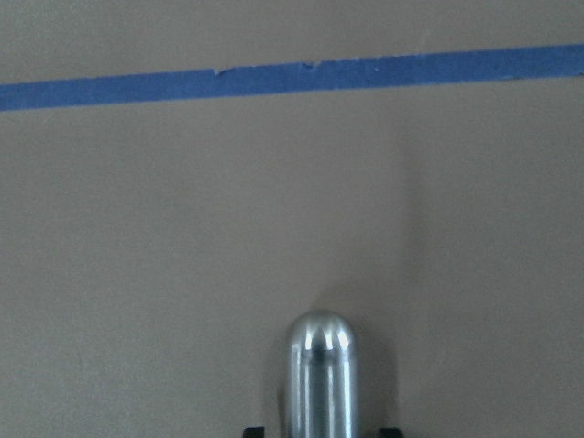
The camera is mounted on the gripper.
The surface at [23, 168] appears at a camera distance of 0.16 m.
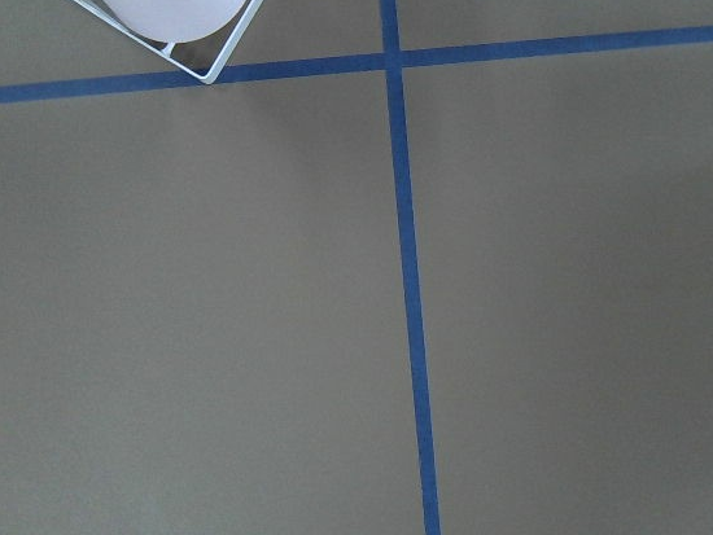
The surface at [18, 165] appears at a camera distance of 0.37 m.
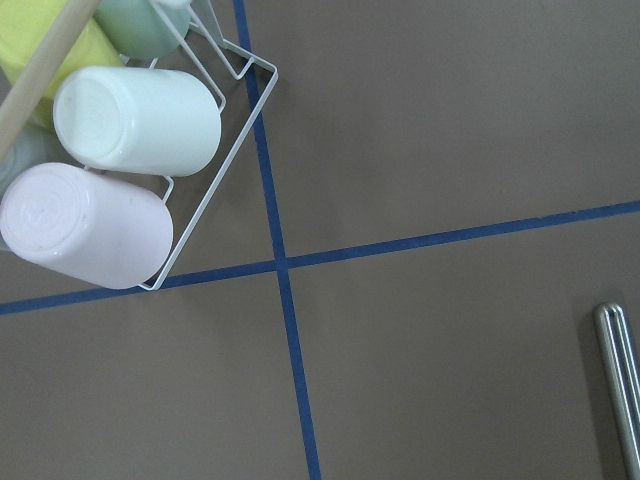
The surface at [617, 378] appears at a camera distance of 0.40 m.
